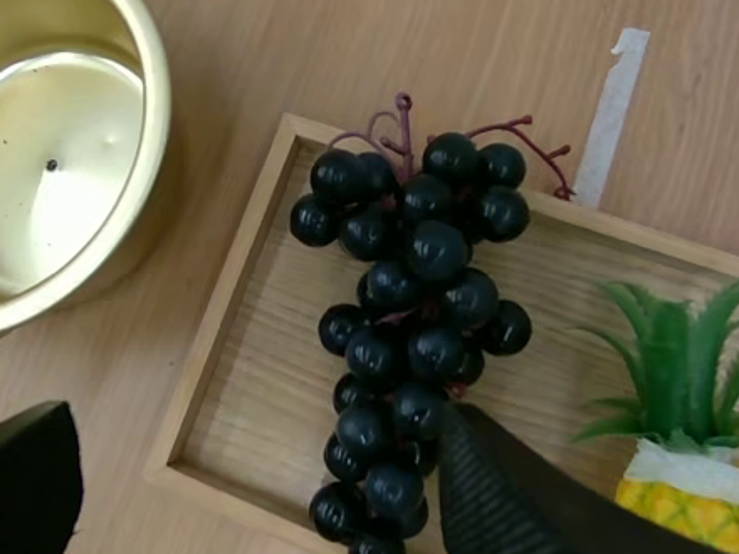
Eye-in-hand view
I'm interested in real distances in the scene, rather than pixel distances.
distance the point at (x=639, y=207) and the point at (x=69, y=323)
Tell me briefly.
Roughly 25.5 cm.
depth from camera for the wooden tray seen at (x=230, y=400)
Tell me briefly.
That's 27.1 cm.
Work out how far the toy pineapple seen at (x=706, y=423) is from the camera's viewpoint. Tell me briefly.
Maybe 21.2 cm.
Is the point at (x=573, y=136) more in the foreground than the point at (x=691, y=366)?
no
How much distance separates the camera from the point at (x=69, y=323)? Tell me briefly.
Maybe 29.1 cm.
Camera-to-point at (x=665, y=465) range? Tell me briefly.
Approximately 20.9 cm.
